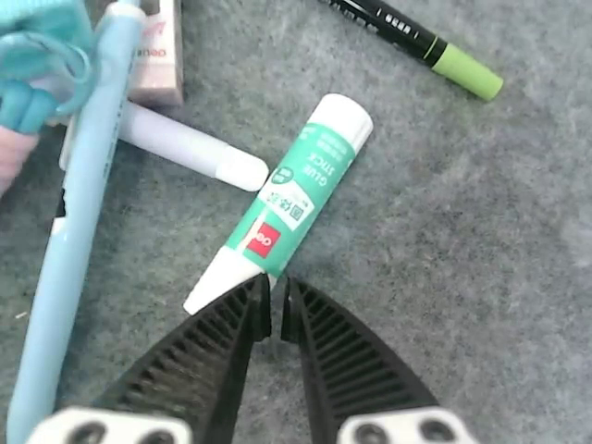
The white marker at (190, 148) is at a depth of 130 mm.
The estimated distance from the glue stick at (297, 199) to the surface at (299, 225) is 8 mm.
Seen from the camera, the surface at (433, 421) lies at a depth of 74 mm.
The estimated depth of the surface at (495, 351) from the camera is 148 mm.
